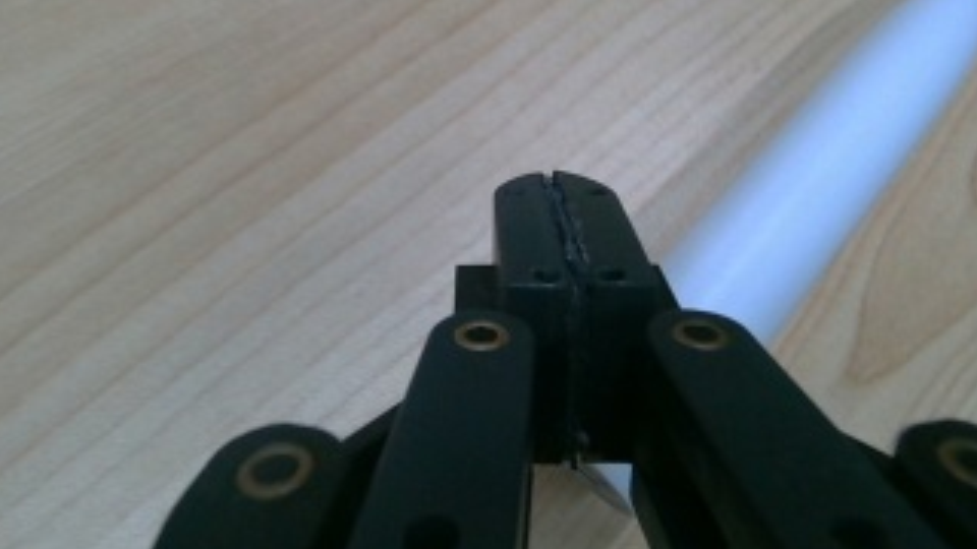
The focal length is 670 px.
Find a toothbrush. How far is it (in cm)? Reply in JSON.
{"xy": [746, 263], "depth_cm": 12.6}
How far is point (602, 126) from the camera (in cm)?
16.0
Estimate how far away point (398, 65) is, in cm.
16.5
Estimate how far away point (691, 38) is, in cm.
17.2
